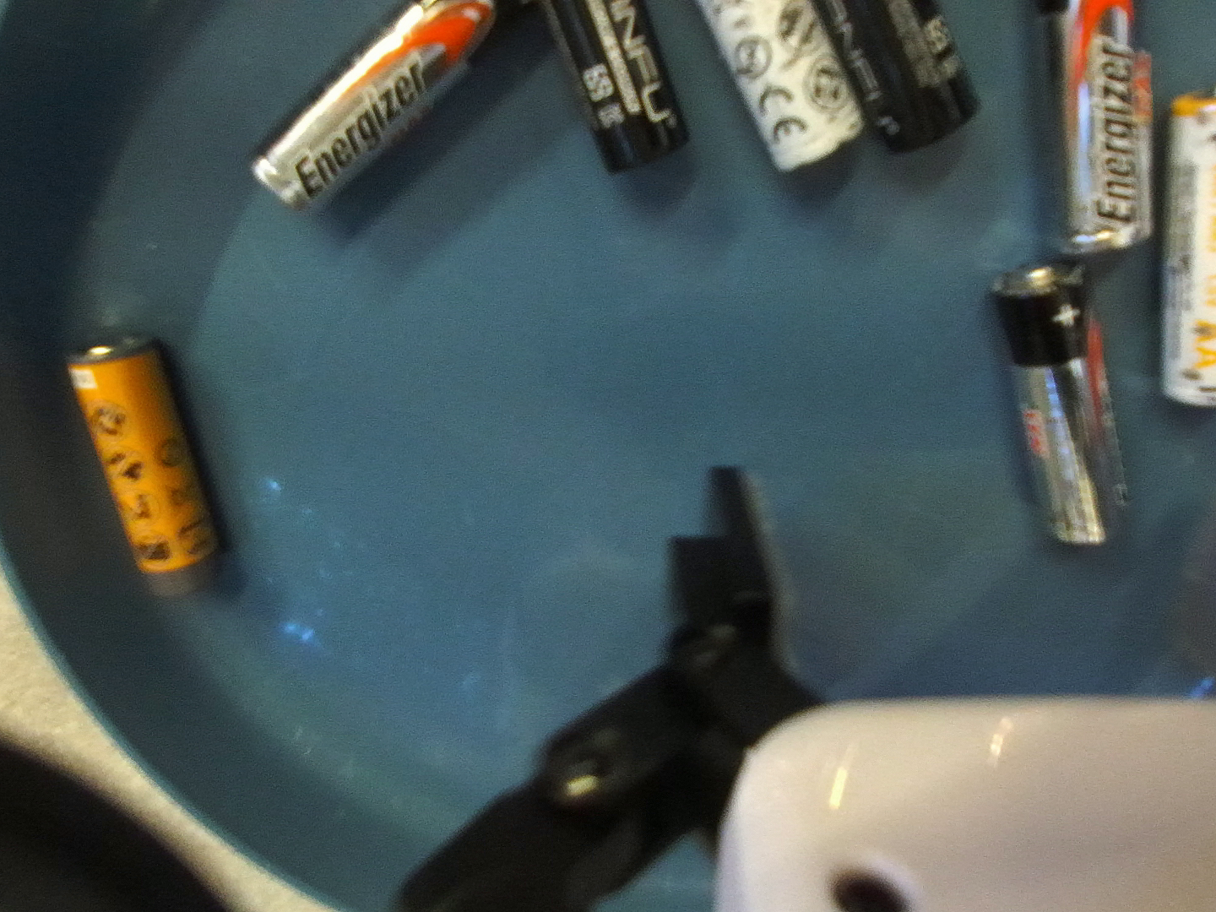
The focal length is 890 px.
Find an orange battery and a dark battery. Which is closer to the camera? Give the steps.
Orange battery: pixel (116, 371), depth: about 15.2 cm
Dark battery: pixel (589, 46), depth: about 12.8 cm
Comparison: 12.8 < 15.2
Closer to the camera: dark battery
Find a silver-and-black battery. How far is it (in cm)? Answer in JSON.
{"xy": [1050, 328], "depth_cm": 14.3}
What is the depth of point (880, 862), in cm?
6.5
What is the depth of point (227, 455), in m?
0.172
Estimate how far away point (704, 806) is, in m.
0.104
